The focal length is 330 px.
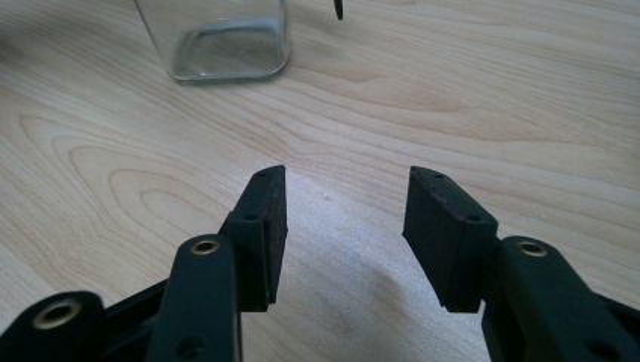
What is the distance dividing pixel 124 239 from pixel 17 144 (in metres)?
0.091

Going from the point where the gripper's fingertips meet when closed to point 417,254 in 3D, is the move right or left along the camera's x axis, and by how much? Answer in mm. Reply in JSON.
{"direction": "right", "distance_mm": 19}

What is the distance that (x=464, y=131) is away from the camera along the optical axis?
162 mm

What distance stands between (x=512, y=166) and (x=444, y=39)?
10.7cm

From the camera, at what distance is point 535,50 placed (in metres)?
0.204

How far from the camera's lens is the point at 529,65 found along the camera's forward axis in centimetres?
19.5

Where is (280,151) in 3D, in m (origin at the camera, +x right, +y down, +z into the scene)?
(-0.019, -0.014, 0.156)

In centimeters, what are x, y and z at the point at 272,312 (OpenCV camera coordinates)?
(-1.6, 4.5, 11.2)

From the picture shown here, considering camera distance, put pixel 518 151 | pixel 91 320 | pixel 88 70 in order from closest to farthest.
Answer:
1. pixel 91 320
2. pixel 518 151
3. pixel 88 70

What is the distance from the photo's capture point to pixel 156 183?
0.146 meters

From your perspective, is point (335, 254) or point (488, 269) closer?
point (488, 269)

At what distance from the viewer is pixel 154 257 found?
12.5 centimetres

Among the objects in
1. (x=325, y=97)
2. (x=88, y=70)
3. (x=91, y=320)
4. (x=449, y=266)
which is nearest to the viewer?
(x=91, y=320)

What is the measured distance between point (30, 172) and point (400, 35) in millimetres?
220

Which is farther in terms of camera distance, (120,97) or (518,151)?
(120,97)

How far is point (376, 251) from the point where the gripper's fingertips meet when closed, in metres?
0.027

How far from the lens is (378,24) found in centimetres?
22.5

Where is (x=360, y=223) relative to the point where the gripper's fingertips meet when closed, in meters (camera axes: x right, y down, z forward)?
(0.007, 0.011, 0.020)

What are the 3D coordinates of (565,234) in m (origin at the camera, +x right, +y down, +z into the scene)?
(0.096, 0.021, 0.128)

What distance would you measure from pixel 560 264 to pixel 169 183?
141 millimetres

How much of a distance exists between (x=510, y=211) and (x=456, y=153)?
1.40 inches

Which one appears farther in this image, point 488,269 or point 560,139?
point 560,139

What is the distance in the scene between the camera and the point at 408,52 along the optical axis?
205 mm

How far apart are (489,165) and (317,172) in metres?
0.079

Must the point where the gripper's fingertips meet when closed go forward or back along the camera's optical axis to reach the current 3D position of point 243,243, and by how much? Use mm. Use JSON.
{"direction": "back", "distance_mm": 41}

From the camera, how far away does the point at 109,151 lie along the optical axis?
0.520ft

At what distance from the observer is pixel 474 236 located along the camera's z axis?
0.230ft
